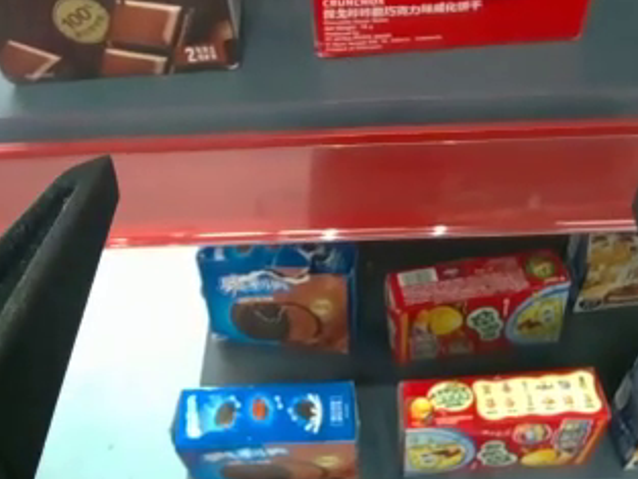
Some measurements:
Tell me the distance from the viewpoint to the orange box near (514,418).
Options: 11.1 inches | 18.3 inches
18.3 inches

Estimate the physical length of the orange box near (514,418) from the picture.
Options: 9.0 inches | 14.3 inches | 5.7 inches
5.7 inches

